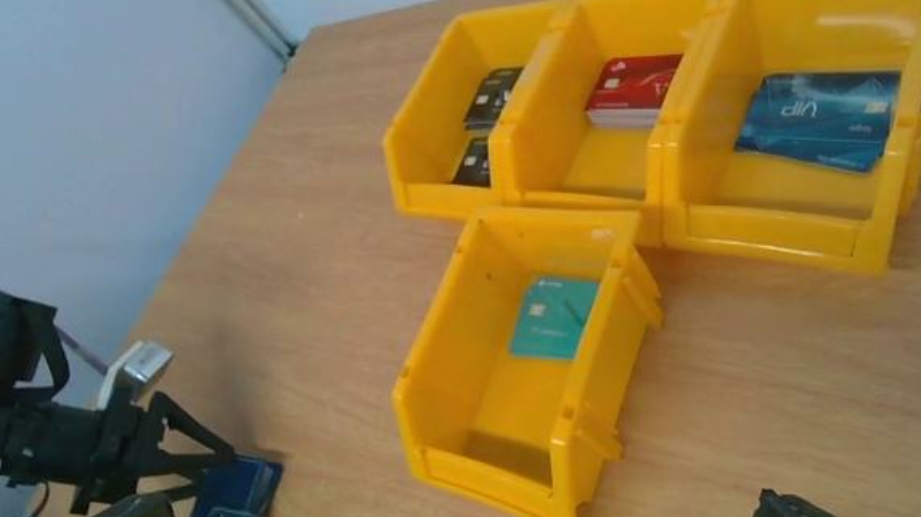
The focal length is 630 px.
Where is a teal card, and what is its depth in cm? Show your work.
Location: (556, 304)
Edges: (541, 357), (565, 280)
Size in the image = √((565 - 541)² + (357 - 280)²) = 81 px
True size ≈ 5.9 cm
Depth = focal length × true size / size in the image = 630 × 5.9 / 81 = 45.9 cm
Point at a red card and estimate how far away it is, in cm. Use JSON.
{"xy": [632, 82], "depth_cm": 48.3}
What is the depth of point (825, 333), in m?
0.348
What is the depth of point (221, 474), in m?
0.515
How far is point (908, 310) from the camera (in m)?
0.331
